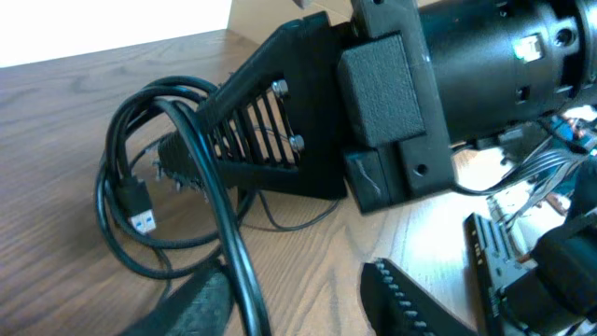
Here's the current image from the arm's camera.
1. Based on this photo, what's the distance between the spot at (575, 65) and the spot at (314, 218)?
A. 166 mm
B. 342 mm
B
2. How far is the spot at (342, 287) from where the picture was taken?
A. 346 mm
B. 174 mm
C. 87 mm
A
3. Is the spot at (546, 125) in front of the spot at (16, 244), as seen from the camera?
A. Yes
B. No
A
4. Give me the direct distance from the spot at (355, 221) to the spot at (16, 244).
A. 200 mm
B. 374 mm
B
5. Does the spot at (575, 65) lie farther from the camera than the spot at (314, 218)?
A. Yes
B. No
B
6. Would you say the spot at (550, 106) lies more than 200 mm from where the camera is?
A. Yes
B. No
B
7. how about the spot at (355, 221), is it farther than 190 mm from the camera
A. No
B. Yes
B
